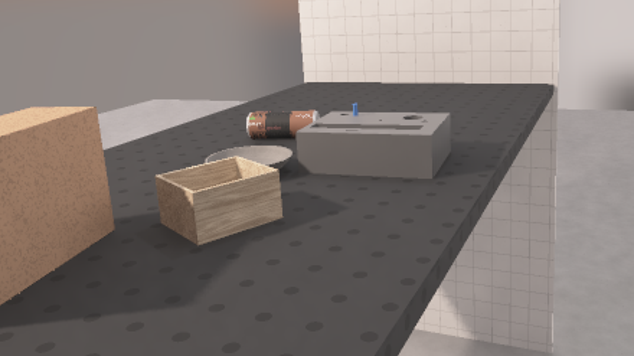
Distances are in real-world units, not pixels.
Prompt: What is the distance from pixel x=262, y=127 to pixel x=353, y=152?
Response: 30.0 cm

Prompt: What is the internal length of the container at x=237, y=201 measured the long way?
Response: 10.6 cm

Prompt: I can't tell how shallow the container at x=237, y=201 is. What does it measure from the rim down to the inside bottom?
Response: 5.8 cm

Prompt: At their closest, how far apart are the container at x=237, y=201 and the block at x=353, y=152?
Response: 13.4 cm

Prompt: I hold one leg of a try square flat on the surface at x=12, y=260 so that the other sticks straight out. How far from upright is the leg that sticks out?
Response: 90°

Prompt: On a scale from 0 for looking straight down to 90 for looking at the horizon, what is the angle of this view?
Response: 73°

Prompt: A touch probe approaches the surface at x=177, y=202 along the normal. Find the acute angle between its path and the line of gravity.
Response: 90°

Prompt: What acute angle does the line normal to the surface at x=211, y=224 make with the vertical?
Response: 90°

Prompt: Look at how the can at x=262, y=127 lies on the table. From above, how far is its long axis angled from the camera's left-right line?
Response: 11°

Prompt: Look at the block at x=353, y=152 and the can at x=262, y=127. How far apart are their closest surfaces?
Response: 6.8 cm

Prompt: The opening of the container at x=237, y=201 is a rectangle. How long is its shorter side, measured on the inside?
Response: 9.3 cm

